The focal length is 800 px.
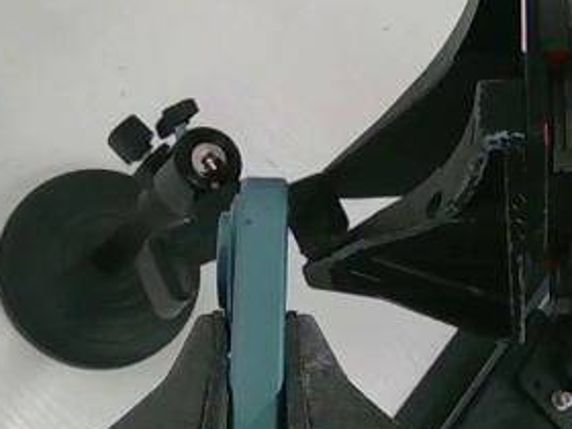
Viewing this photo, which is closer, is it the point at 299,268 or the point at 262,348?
the point at 262,348

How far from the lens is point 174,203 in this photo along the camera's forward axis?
30.1 centimetres

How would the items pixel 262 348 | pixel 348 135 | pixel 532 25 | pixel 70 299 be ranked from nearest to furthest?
pixel 262 348 < pixel 532 25 < pixel 70 299 < pixel 348 135

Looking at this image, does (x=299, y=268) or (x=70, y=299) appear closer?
(x=70, y=299)

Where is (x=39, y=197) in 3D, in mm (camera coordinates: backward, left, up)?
(-434, 134, 9)

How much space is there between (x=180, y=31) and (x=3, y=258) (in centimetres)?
18.9

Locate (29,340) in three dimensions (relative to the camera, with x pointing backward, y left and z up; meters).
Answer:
(-0.415, 0.134, -0.066)

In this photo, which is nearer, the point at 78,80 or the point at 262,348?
the point at 262,348

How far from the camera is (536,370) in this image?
0.546 m

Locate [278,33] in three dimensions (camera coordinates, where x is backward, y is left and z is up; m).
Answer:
(-0.549, 0.005, 0.123)

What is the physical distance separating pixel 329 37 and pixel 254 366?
482 millimetres

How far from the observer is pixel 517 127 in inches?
8.24

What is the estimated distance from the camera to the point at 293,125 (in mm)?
531

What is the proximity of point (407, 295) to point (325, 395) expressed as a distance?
0.182 metres

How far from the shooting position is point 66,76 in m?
0.471

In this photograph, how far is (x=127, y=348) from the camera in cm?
43.0

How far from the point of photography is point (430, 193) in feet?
0.810

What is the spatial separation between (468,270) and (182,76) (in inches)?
11.57

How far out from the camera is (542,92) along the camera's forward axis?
8.10 inches

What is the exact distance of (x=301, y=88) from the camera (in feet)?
1.782

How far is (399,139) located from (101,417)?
23.8 centimetres

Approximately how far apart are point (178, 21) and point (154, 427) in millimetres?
455

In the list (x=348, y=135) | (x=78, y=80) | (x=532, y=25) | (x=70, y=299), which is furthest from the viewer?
(x=348, y=135)
